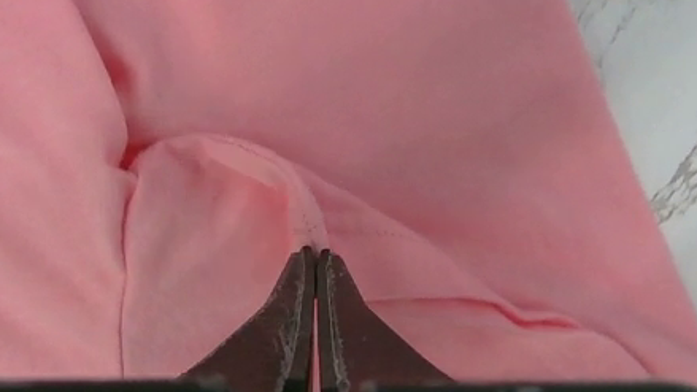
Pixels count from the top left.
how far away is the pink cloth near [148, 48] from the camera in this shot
15.4 cm
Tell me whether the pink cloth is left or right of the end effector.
Left
